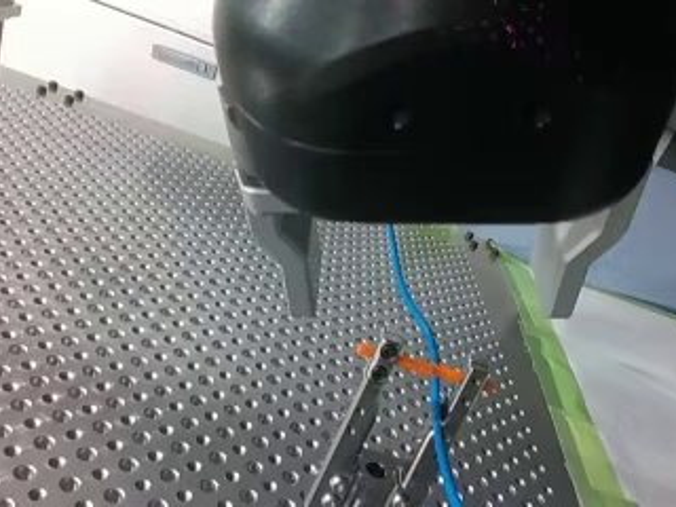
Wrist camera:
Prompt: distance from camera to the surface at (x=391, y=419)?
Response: 42.0 centimetres

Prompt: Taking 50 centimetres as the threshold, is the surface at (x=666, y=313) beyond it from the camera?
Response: Yes

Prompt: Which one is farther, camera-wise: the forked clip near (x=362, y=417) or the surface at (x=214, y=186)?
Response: The surface at (x=214, y=186)

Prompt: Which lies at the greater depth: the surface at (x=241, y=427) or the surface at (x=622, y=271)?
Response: The surface at (x=622, y=271)

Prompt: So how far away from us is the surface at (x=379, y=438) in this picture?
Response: 39.9 centimetres

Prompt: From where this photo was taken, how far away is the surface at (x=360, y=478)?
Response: 18.3 centimetres

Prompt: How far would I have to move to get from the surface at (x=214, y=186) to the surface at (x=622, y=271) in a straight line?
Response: 60.9 centimetres

